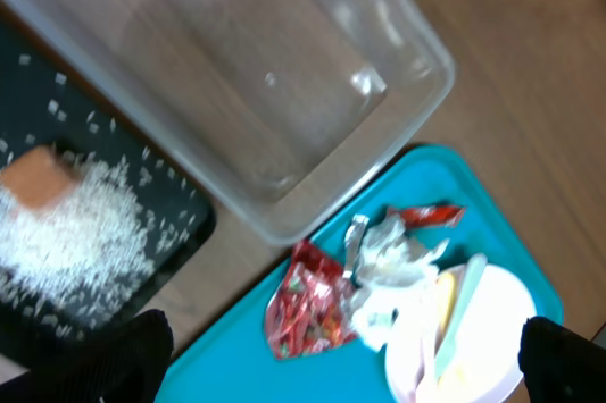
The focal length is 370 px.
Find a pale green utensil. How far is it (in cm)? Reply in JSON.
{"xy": [478, 261], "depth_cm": 37.9}
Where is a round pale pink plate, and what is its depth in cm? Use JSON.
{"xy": [500, 308], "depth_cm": 41.9}
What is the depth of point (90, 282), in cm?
31.1
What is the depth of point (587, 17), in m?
0.41
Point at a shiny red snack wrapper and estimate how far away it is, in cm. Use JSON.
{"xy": [306, 328], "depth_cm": 34.5}
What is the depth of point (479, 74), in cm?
38.6
